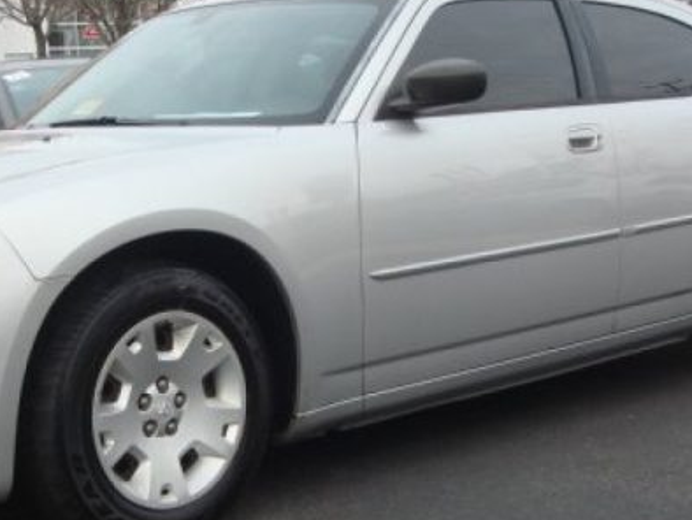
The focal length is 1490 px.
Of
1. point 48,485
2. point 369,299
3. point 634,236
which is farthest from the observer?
point 634,236

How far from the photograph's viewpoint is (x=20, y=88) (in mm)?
11534

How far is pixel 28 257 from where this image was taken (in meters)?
3.79

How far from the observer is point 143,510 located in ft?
13.2

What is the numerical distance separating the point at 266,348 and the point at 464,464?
935 mm

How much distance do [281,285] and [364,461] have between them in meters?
0.98

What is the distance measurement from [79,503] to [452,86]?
1.74 m

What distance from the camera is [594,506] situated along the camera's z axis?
4469mm

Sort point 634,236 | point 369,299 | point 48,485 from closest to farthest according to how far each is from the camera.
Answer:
point 48,485
point 369,299
point 634,236

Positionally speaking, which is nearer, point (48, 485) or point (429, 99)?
point (48, 485)

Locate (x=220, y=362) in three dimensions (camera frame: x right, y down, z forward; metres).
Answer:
(-0.36, 0.29, 4.23)

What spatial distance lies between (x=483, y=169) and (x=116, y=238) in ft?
4.71

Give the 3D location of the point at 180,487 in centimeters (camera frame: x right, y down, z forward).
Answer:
(-46, 63, 412)

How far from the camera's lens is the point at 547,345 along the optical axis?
517 centimetres

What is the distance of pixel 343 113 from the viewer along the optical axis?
4651 mm

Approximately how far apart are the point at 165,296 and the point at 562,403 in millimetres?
2250

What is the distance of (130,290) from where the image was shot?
4004 mm

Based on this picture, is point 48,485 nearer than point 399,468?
Yes

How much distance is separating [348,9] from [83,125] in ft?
3.23

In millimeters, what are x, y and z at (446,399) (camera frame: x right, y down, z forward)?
(333, 463, 4948)

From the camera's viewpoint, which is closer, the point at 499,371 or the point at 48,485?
the point at 48,485

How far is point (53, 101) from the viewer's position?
551 cm

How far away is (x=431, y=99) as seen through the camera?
4.65 meters
